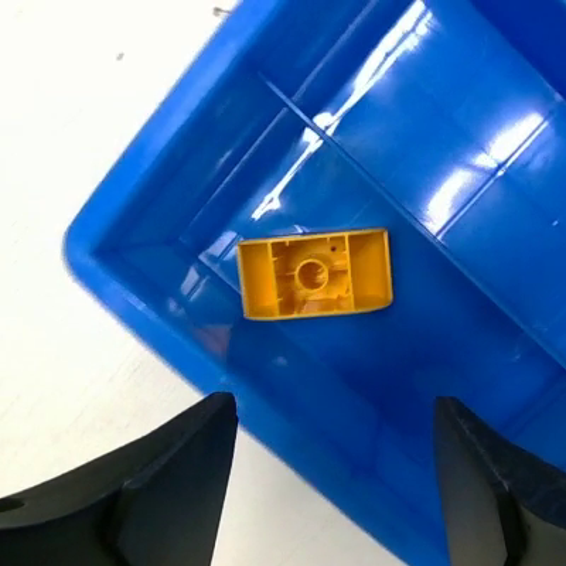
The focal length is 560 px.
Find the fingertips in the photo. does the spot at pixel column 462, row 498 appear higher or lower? lower
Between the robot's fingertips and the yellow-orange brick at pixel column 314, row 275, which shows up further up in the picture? the yellow-orange brick at pixel column 314, row 275
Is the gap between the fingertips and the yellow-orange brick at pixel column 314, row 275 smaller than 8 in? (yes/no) yes
